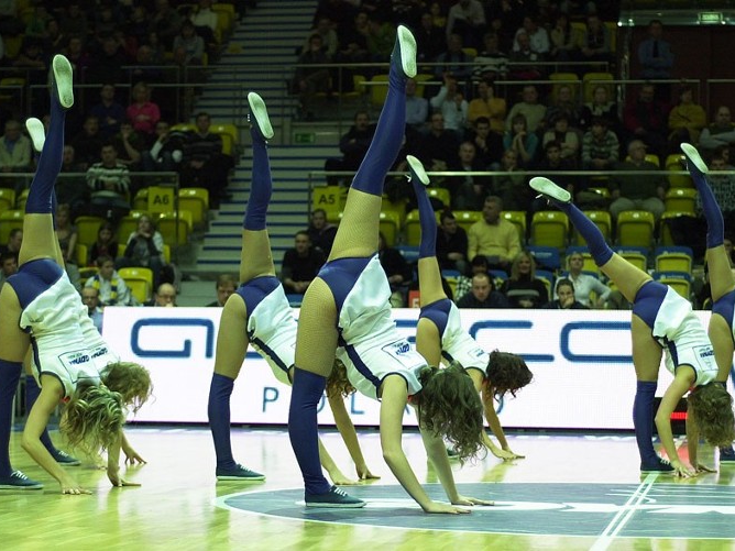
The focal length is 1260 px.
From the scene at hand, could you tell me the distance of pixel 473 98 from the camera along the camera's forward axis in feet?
58.0

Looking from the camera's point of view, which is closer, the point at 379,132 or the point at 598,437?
the point at 379,132

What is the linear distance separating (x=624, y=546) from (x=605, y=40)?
552 inches

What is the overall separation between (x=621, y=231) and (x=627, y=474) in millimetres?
5930

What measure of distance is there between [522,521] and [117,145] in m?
12.6

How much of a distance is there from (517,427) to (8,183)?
25.2 feet

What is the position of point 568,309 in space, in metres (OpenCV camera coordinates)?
(2.07, 0.35, 12.96)

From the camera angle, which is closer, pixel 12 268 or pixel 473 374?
pixel 473 374

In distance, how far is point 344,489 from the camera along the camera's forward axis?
25.9 ft

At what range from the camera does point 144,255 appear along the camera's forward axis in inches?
605

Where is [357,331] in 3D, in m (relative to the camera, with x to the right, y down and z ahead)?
(-0.06, 0.30, 6.68)

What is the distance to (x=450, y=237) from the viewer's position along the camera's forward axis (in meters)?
14.8

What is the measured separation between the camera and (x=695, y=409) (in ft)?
28.6

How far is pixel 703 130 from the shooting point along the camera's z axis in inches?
638

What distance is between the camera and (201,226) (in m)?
17.1

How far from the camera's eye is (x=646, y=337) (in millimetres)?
9433

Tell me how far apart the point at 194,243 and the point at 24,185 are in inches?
90.1

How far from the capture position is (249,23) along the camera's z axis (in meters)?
21.6

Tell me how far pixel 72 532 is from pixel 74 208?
1054 cm

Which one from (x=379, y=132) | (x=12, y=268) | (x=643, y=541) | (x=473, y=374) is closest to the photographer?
(x=643, y=541)

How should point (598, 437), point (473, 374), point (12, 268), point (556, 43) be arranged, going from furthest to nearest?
1. point (556, 43)
2. point (12, 268)
3. point (598, 437)
4. point (473, 374)

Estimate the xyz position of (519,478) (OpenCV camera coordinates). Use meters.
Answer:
(1.05, 1.40, 8.66)

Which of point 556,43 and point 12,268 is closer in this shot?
point 12,268
